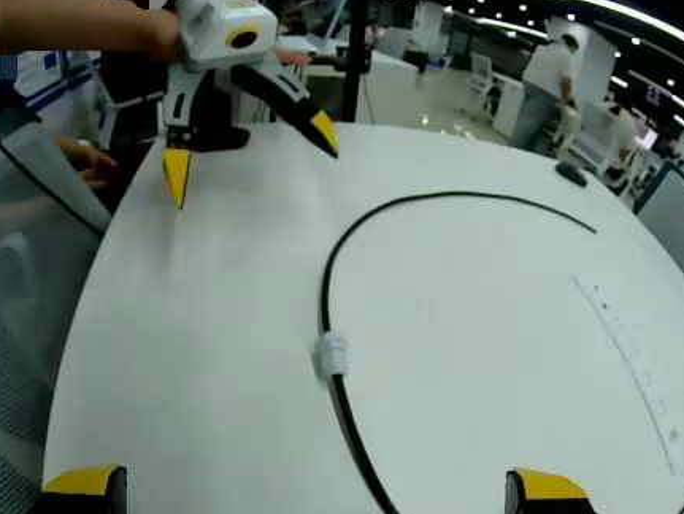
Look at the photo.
Query: Distance of the spot at x=275, y=408 from the lens (cm)? Tell me briefly.
Result: Around 20.3 centimeters.
Query: Distance of the spot at x=334, y=232 from the lens (cm)? Tell me briefly.
Result: Around 35.9 centimeters.
Query: Distance of the spot at x=94, y=386 from the lens (cm)? Tell me briefly.
Result: Around 18.5 centimeters.
Query: Distance of the spot at x=240, y=311 from the lens (cm)? Tell me briefly.
Result: Around 26.1 centimeters.
Query: Distance of the spot at x=219, y=316 from the lens (cm)? Tell me briefly.
Result: Around 25.4 centimeters.
Query: Distance of the spot at x=556, y=111 from the lens (cm)? Tell me briefly.
Result: Around 280.9 centimeters.
Query: distance from camera to the spot at x=305, y=368 (cm)? Tell me briefly.
Result: 23.0 centimeters, roughly.
